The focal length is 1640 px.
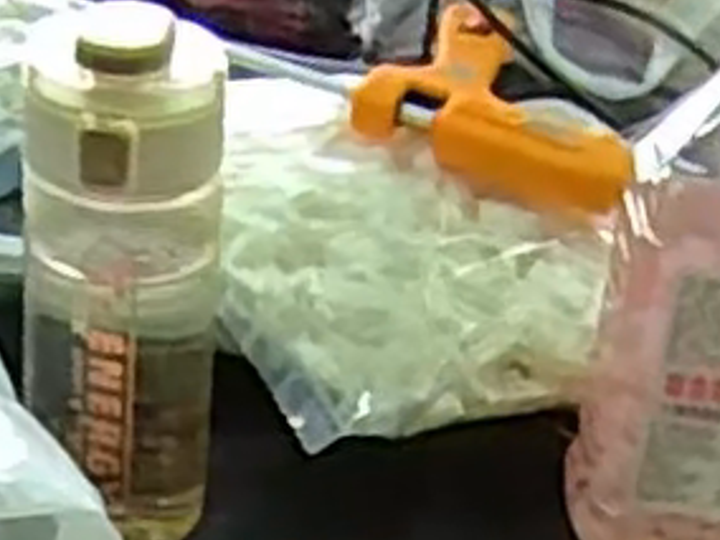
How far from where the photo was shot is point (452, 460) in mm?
670

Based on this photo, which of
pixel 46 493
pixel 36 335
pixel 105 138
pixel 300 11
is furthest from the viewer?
pixel 300 11

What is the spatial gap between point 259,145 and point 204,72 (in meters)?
0.146

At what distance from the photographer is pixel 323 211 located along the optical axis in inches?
25.96

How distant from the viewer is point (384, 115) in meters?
0.698

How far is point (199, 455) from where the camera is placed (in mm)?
615

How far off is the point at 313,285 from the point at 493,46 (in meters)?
0.166

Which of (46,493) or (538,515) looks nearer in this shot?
(46,493)

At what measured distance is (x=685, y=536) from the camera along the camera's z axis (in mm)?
627

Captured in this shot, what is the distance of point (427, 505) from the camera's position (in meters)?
0.649

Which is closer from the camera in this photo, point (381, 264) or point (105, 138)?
point (105, 138)

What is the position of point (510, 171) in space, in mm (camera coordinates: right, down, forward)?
(62, -41, 680)

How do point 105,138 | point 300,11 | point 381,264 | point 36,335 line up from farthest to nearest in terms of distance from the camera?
point 300,11 > point 381,264 > point 36,335 > point 105,138

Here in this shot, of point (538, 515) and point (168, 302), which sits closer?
point (168, 302)

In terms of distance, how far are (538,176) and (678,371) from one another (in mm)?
123

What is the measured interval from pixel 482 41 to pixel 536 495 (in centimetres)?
20.9

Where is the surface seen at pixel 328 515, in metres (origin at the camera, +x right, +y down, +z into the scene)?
(-0.012, 0.097, 0.646)

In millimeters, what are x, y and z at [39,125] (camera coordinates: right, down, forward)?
(-105, -47, 538)

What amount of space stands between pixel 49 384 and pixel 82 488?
0.127 m

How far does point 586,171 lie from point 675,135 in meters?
0.097

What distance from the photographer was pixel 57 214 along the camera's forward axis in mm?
547

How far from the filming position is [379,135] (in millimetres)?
699

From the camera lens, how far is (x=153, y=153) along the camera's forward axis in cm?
53.7
